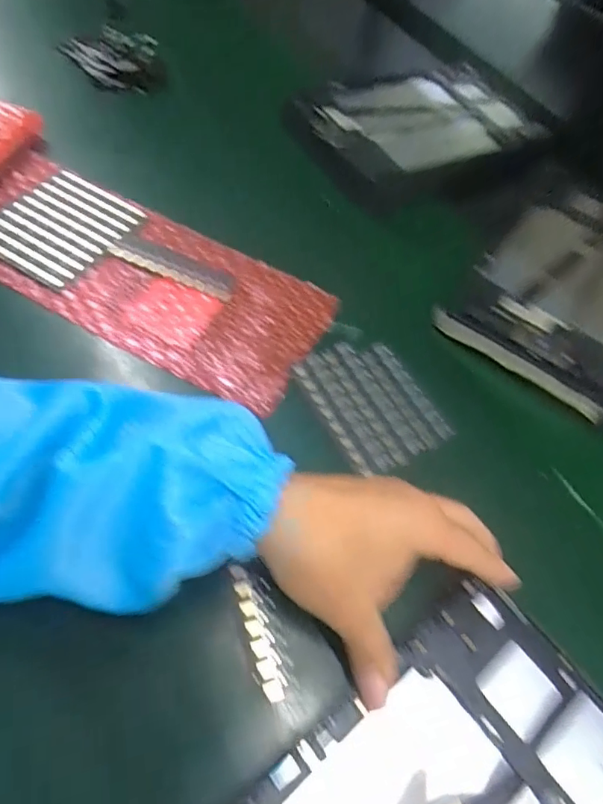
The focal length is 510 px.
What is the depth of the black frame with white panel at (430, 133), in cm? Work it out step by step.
Opposite edges: (319, 139), (522, 113)
Real size ≈ 21.3 cm
Apparent size = √((522 − 319)² + (139 − 113)²) = 205 px
Depth = focal length × real size ÷ apparent size = 510 × 21.3 ÷ 205 = 53.0 cm
